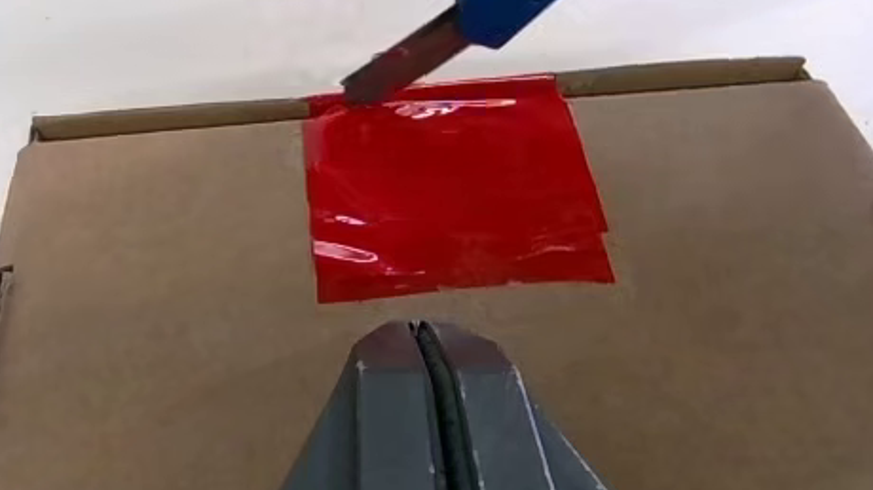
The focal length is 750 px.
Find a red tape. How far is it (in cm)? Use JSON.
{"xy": [454, 185], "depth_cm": 12.7}
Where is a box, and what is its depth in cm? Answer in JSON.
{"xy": [763, 388], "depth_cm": 10.6}
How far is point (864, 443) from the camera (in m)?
0.10
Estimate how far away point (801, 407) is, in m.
0.10
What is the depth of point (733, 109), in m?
0.14
